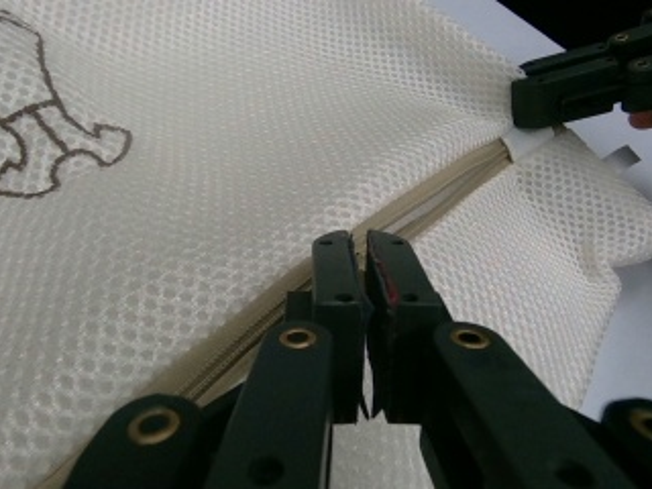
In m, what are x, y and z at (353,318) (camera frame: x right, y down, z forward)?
(0.005, 0.013, 0.077)

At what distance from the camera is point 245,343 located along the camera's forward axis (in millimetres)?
101

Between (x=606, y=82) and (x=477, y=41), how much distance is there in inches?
2.33

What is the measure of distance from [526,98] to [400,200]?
92 millimetres

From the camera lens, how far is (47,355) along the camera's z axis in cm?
8.7

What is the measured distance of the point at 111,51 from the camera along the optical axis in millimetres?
180

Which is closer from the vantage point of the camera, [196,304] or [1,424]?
[1,424]

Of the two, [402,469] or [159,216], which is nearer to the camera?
[402,469]

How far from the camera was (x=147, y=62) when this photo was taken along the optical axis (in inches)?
7.29

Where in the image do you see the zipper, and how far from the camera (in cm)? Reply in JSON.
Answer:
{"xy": [432, 198], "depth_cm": 17.9}

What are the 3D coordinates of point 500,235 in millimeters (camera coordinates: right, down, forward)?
(73, -4, 187)

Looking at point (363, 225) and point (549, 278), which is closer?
point (363, 225)

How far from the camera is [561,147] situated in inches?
8.58

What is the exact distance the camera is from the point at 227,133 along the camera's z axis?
0.178 m

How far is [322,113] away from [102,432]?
0.542 ft

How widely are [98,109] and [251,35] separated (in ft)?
0.282

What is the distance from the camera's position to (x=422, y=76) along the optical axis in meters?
0.222

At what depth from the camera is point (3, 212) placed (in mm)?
133
